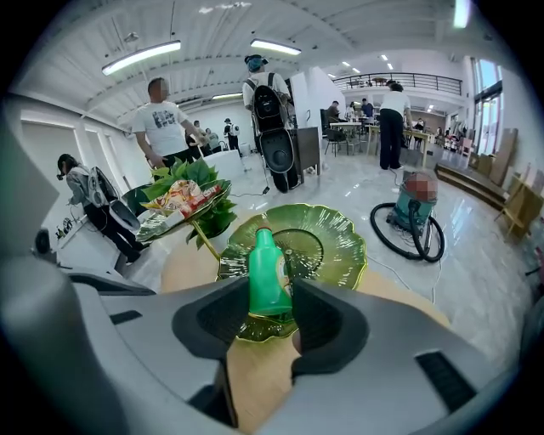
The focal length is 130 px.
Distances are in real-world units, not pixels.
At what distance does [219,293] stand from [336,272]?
0.131 metres

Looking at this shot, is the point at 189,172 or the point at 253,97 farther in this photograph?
the point at 253,97

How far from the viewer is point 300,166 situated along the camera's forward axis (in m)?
1.636

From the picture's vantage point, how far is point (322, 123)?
3447 mm

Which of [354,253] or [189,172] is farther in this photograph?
[189,172]

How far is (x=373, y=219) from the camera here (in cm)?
95.2

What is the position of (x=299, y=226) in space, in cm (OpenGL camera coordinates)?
(5.1, -1.9, -22.7)

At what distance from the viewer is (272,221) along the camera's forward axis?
24.3cm

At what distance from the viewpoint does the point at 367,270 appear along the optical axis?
0.883ft

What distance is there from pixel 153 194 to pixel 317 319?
377 millimetres

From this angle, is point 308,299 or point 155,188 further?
point 155,188

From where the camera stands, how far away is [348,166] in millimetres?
2131

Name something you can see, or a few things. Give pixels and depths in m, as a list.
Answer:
- green bottle (269,271): 0.109 m
- wide leaf dish (344,247): 0.159 m

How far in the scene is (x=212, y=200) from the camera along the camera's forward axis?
142mm

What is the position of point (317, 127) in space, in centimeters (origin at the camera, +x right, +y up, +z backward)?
(65.4, 124.0, -154.0)

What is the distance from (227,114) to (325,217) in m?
5.909

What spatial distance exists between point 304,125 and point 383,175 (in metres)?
3.496

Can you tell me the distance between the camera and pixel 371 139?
229.0 centimetres
